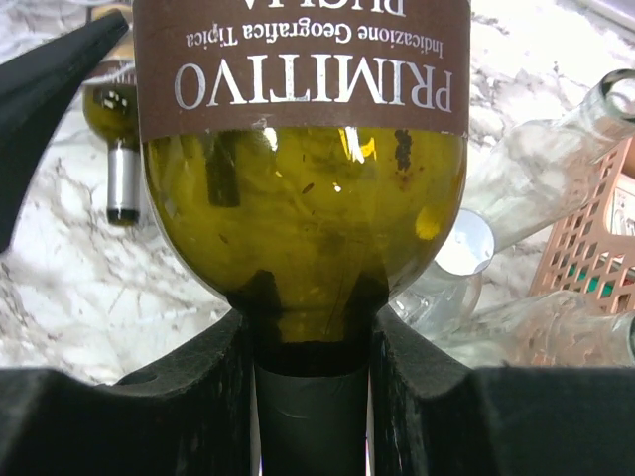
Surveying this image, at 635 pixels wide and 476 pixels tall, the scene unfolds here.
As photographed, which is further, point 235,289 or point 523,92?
point 523,92

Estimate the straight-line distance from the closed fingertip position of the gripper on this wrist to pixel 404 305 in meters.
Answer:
0.27

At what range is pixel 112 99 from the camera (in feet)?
1.31

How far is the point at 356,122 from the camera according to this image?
8.1cm

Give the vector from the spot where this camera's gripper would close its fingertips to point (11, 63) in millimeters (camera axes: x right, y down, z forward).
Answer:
(-132, -95, 40)

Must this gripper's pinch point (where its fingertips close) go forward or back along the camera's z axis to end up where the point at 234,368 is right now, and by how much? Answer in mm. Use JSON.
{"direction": "back", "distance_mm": 57}

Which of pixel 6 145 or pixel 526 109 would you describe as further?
pixel 526 109

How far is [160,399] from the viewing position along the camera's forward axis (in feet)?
0.18

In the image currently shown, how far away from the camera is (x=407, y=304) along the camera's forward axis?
40.3 centimetres

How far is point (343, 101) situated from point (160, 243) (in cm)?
40.0

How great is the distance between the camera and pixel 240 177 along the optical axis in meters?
0.08

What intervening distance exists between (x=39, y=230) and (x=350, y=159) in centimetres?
46.7

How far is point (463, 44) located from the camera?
97 mm

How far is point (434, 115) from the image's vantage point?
8.9cm

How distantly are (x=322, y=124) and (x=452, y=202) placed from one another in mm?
39

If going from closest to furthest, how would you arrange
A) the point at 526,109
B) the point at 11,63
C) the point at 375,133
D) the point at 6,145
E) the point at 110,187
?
the point at 375,133
the point at 6,145
the point at 11,63
the point at 110,187
the point at 526,109

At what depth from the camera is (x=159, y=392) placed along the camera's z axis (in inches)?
2.42

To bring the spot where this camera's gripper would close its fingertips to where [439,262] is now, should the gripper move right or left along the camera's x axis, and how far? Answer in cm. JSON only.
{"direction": "right", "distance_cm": 5.5}

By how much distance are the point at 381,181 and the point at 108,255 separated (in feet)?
1.38

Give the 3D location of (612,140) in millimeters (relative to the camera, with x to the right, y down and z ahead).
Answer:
(143, -47, 202)

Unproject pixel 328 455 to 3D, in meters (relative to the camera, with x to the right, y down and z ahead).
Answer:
(0.003, 0.055, 0.108)

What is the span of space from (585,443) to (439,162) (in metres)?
0.07

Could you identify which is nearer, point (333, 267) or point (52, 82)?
point (333, 267)

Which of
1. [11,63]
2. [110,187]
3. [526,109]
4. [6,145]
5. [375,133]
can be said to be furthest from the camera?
[526,109]

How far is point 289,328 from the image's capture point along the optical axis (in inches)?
3.94

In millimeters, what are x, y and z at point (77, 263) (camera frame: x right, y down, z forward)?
(-240, 25, 439)

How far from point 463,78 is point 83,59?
15.8cm
